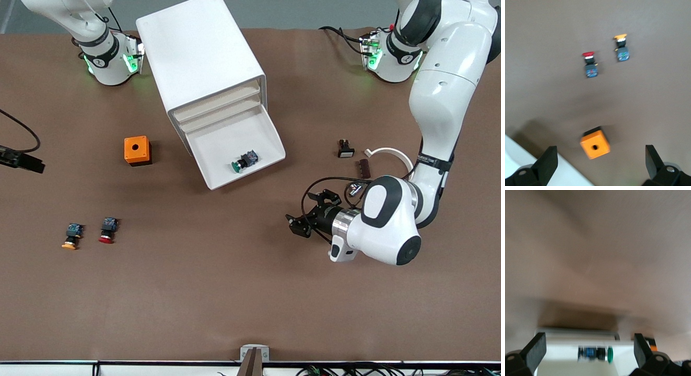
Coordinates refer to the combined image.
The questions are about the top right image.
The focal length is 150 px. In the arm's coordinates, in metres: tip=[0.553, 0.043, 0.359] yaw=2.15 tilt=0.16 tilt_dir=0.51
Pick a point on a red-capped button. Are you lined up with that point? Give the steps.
Red-capped button: pixel (590, 65)
Going straight down, the gripper lands at: (607, 82)
Offset right in the picture ≈ -0.053 m
Offset up in the picture ≈ 0.062 m
Picture right, in the arm's axes = (cos(yaw), sin(yaw)) = (cos(2.15), sin(2.15)) = (-0.547, 0.837)
Picture up, in the arm's axes = (-sin(yaw), cos(yaw)) = (-0.837, -0.547)
Move = offset right · picture right + offset up · picture up = -0.053 · (-0.547, 0.837) + 0.062 · (-0.837, -0.547) = (-0.023, -0.078) m
Goal = tip + move = (0.553, 0.043) + (-0.023, -0.078) = (0.530, -0.035) m
Length of the move = √((-0.023)² + (-0.078)²) = 0.081 m
Lined up (within 0.02 m)? 0.081 ≥ 0.02, so no
